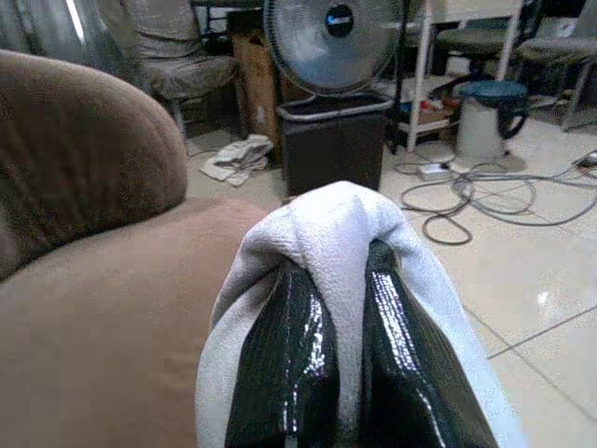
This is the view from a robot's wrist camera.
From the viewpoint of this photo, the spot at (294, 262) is 7.5 centimetres away.
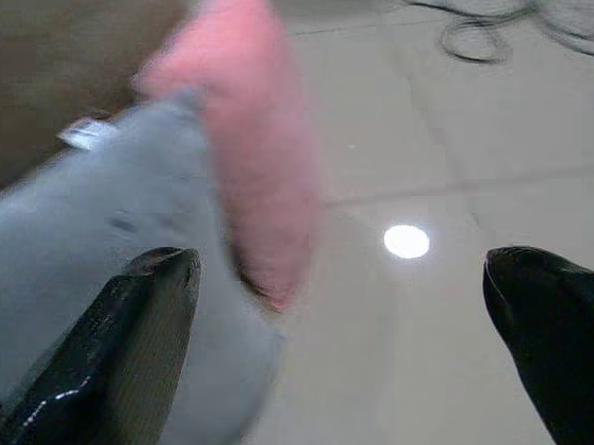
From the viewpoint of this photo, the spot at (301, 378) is 56.3 centimetres away.
